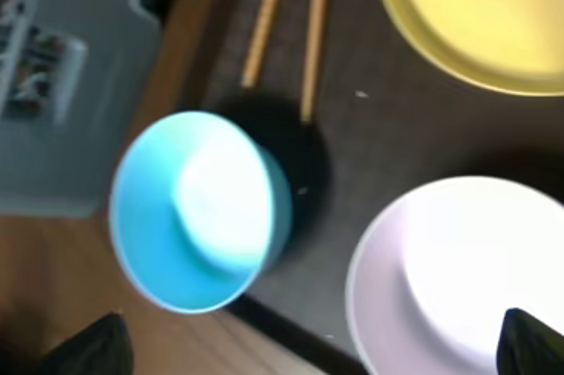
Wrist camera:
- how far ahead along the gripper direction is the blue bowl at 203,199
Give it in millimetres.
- around 234 mm
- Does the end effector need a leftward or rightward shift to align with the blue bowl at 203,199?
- left
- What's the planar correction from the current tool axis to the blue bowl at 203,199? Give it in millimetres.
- 72 mm left / 88 mm down
